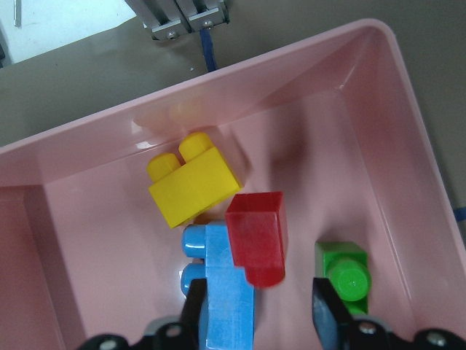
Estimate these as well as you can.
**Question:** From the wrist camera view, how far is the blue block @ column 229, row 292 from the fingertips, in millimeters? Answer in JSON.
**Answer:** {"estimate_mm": 104}

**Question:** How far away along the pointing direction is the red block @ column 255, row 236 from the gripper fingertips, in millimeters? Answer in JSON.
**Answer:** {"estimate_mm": 27}

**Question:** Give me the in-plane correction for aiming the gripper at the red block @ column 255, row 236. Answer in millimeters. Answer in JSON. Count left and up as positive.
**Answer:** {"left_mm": 1, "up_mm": 21}

